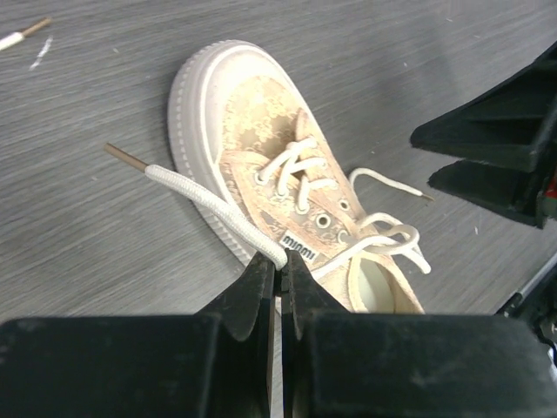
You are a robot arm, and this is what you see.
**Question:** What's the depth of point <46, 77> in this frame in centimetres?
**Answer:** About 22.6 cm.

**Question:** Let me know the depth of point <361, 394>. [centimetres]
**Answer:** About 3.1 cm.

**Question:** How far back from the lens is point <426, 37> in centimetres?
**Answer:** About 39.1 cm.

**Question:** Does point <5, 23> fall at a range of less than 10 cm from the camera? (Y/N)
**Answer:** N.

